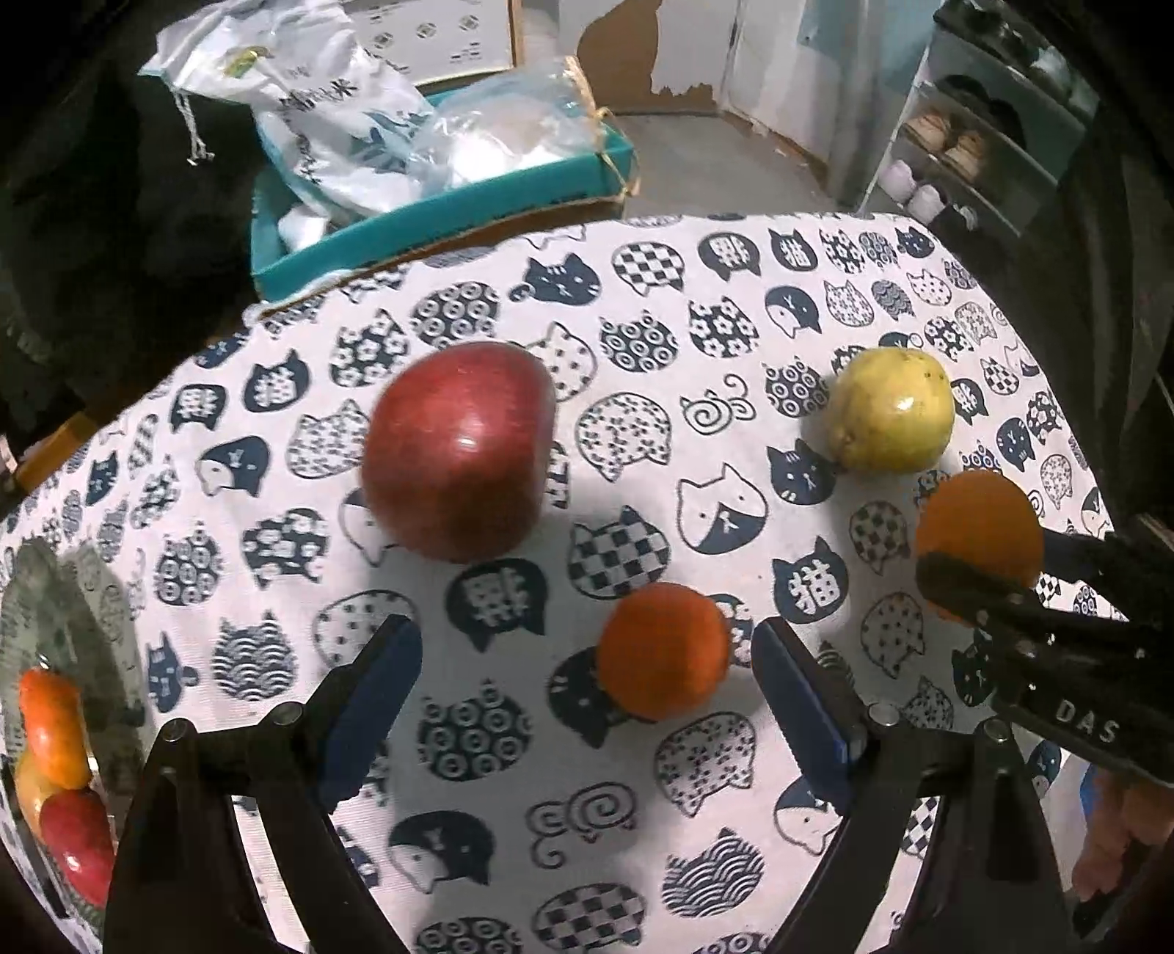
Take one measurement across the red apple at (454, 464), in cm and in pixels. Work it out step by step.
Real span ≈ 6.7 cm
Edge pixels: (438, 560), (475, 342)
Span in the image = √((475 − 438)² + (560 − 342)²) = 221 px
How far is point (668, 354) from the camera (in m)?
0.207
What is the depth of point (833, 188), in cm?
95.7
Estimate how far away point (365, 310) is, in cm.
19.1
